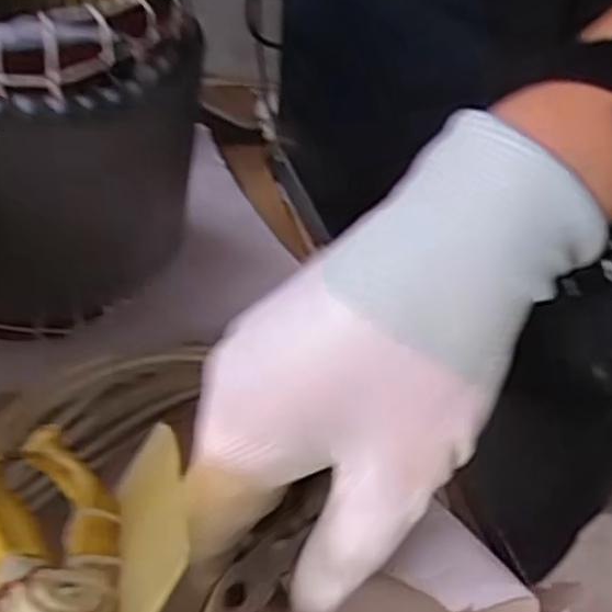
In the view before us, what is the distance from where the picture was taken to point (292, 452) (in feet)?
0.718

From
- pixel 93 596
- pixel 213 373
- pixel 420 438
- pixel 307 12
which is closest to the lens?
pixel 93 596

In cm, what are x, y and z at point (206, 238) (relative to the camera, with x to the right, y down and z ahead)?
(-5.8, -3.9, 47.5)

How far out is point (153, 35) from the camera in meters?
0.321

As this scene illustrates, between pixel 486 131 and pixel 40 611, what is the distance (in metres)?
0.167

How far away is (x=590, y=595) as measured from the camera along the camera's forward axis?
138.4 cm

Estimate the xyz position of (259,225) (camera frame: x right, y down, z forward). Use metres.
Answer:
(-0.029, -0.049, 0.498)

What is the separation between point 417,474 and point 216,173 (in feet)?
1.110

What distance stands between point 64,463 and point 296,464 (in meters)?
0.078

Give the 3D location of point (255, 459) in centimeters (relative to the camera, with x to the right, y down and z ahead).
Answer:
(-1.4, 4.2, 22.0)

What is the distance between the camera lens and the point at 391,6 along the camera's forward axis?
502mm

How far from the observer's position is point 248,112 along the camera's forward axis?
141.2 cm

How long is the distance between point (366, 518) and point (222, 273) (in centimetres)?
25.8

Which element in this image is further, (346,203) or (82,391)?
(346,203)

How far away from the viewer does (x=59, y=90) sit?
29.9 cm

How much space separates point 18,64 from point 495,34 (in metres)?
0.308

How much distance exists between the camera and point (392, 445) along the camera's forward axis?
0.215 m

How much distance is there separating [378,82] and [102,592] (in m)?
0.409

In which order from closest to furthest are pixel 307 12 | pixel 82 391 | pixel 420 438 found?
pixel 420 438 < pixel 82 391 < pixel 307 12

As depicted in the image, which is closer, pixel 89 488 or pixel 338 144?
pixel 89 488

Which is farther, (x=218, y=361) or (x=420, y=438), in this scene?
(x=218, y=361)

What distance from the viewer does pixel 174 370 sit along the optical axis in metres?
0.365

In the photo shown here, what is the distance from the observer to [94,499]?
23.7cm
